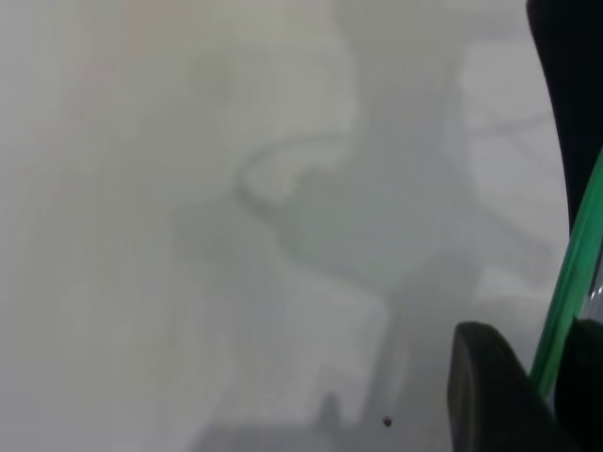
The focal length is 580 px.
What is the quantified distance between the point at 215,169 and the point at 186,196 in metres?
0.022

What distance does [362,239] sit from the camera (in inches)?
12.07

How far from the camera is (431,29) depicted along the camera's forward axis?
0.347 metres

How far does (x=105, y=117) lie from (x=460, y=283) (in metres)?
0.212

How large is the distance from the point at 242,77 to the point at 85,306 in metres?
0.151

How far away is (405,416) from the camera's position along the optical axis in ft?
0.907

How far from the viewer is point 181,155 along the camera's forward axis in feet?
1.034

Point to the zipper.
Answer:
[570, 292]

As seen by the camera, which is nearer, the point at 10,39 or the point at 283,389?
the point at 283,389

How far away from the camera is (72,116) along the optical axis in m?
0.318

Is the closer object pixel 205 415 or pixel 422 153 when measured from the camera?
pixel 205 415

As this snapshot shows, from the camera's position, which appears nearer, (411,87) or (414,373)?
(414,373)

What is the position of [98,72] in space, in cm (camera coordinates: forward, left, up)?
(32.6, 11.7, 9.0)

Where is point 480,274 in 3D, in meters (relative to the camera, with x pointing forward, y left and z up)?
(0.306, -0.091, -0.022)

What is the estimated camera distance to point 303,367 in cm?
27.9

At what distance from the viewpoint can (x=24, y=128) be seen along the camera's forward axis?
0.315 meters

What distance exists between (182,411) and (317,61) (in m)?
0.205

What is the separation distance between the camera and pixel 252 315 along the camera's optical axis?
0.287 metres
